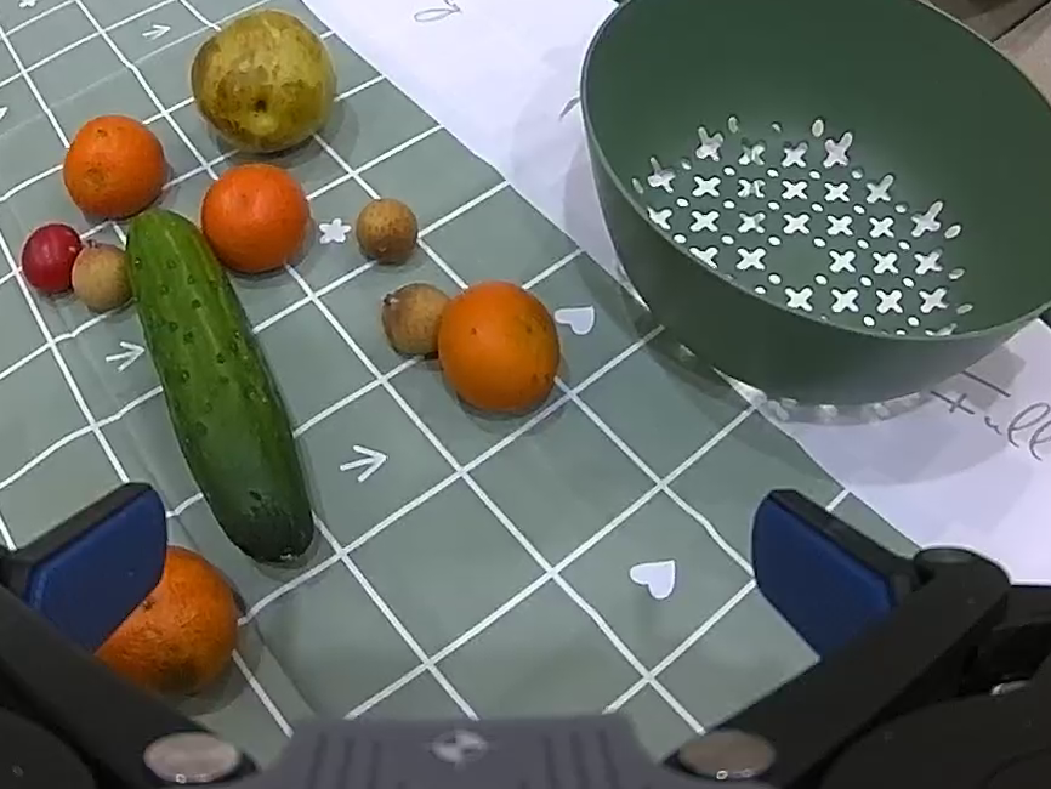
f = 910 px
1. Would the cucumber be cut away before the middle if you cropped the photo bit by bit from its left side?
yes
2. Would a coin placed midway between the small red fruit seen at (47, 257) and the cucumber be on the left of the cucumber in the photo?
yes
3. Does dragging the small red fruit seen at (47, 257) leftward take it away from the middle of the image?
yes
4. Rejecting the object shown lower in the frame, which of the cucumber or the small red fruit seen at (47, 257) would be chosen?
the small red fruit
